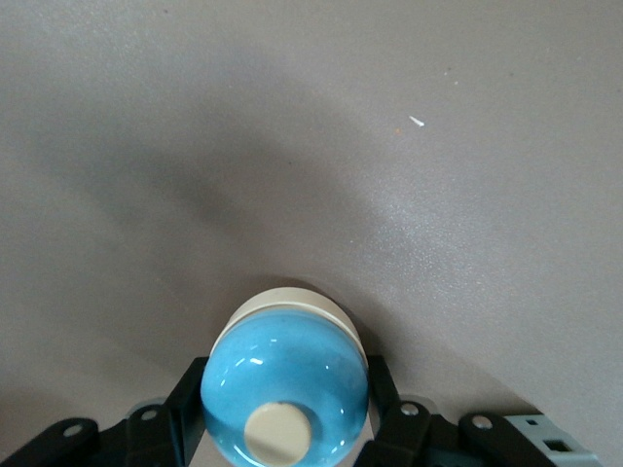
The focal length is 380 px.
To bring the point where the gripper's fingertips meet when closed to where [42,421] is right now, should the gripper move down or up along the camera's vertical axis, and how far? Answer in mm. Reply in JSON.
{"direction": "down", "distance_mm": 19}

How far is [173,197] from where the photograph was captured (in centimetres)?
14.6

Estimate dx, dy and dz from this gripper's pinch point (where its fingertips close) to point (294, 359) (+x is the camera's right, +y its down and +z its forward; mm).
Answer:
(5, -21, -47)

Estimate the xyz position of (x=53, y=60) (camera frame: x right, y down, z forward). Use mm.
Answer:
(-98, -65, 140)

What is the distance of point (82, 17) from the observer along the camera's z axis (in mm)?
138

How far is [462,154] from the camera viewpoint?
146 mm

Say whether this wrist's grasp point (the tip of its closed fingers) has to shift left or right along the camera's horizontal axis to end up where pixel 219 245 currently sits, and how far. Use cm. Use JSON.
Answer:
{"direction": "left", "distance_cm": 2.6}

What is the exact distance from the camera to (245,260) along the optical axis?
150 mm

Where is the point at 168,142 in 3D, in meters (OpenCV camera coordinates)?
(-0.056, -0.036, 0.144)

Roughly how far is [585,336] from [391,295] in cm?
8.3

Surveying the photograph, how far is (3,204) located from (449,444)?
179mm

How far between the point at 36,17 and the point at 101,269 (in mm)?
97

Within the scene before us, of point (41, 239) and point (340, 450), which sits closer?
point (340, 450)

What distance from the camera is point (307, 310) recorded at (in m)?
0.136

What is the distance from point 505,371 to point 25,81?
221 millimetres

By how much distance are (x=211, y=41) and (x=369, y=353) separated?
5.38 inches

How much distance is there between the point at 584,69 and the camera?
0.143 m

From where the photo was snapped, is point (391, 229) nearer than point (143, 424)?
No

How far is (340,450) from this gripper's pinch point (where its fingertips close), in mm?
49

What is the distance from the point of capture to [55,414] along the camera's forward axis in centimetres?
15.6

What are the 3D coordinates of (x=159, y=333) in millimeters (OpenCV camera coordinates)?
(-63, 40, 153)

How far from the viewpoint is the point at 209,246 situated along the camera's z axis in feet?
0.488

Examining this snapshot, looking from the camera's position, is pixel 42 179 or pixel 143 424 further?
pixel 42 179

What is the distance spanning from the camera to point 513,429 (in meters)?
0.101

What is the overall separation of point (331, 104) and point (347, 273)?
0.216 feet
